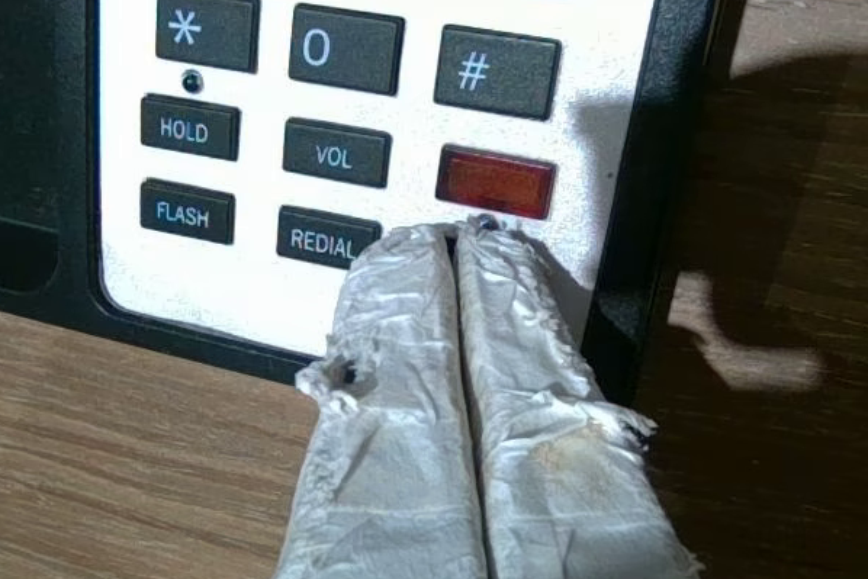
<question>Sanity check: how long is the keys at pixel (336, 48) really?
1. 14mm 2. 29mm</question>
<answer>1. 14mm</answer>
